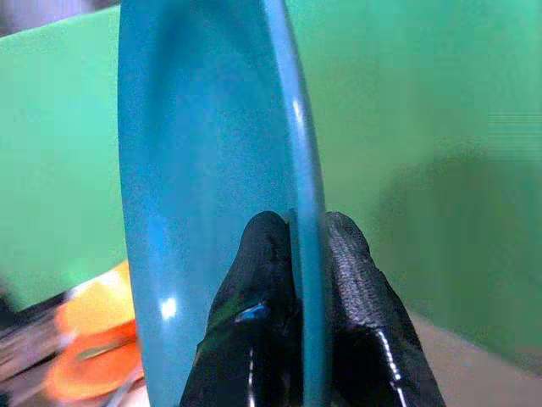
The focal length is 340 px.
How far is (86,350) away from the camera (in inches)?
16.56

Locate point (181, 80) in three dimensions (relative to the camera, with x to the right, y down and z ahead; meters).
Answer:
(-0.040, -0.053, 0.154)

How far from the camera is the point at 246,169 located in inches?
4.80

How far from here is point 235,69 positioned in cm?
11.4

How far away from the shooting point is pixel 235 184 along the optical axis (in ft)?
0.432

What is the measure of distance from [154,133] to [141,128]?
0.035ft

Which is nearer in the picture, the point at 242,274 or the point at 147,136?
the point at 242,274

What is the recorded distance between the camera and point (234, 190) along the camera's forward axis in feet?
0.439

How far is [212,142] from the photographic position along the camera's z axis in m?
0.144

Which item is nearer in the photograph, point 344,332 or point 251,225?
point 344,332

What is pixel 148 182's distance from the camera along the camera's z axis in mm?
209

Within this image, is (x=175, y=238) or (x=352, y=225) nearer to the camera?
(x=352, y=225)

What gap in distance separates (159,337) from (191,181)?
101 mm

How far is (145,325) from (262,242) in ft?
0.575

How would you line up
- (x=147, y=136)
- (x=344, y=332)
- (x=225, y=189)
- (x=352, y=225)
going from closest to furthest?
(x=344, y=332), (x=352, y=225), (x=225, y=189), (x=147, y=136)

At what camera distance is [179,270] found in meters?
0.199

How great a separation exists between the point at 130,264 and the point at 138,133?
0.088 m

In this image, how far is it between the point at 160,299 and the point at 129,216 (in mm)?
58

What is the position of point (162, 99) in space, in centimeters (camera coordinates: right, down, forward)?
(-5.6, -5.1, 17.5)

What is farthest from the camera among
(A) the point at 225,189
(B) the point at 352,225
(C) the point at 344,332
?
(A) the point at 225,189

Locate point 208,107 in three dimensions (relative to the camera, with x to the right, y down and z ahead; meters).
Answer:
(-0.026, -0.038, 0.141)

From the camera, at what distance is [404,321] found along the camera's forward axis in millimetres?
61
